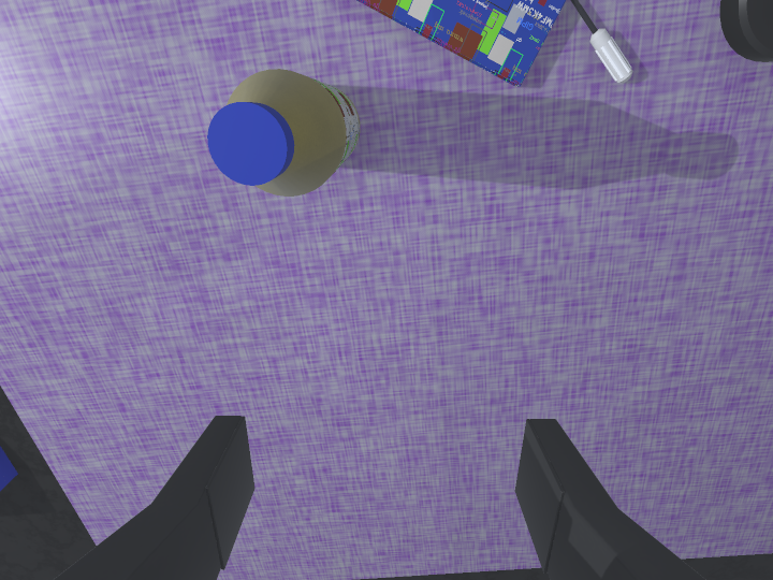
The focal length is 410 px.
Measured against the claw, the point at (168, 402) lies left.
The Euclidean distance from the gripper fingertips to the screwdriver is 323 millimetres.
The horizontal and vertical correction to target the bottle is 44 millimetres left and 73 millimetres up.
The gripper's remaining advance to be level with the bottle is 83 millimetres.
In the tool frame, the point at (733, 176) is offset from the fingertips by 283 millimetres right, 41 millimetres up and 267 millimetres forward.
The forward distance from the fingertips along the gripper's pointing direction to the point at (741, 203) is 268 millimetres.
